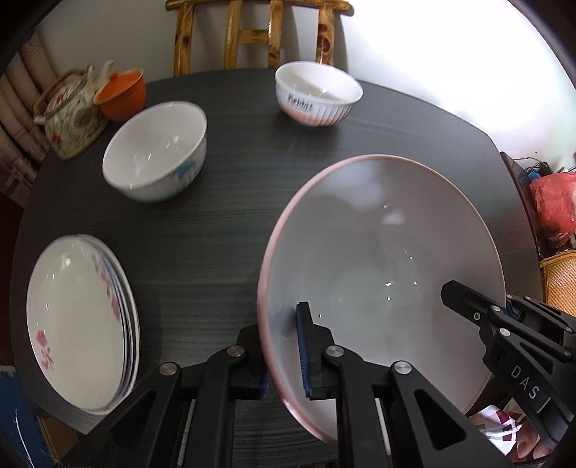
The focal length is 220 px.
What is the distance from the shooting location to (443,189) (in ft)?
0.34

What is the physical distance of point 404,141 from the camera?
0.28 metres

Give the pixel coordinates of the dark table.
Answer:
(223, 223)

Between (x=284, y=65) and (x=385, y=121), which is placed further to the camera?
(x=385, y=121)

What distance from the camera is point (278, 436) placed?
149mm

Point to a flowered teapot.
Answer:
[72, 112]

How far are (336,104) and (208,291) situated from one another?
0.23m

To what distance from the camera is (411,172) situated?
104 millimetres

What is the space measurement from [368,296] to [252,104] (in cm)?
28.7

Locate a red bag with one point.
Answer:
(554, 205)

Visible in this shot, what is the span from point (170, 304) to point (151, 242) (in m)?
0.06

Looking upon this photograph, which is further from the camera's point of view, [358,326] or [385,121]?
[385,121]

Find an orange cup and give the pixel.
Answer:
(122, 94)

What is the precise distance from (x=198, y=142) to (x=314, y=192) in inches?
4.90

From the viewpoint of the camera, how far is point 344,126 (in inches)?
10.53

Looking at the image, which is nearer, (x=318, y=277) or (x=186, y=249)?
(x=318, y=277)

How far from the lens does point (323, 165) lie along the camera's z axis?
239 mm

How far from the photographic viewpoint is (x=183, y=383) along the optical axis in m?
0.06

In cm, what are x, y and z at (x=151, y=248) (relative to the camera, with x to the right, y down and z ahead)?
(-13.0, -0.1, 18.8)

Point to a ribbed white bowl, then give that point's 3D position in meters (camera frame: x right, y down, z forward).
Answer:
[317,94], at (0.048, -0.224, 0.260)

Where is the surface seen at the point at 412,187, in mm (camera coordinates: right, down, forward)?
(75, -36, 111)

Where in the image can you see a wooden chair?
(252, 36)

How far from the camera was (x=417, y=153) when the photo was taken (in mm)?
274
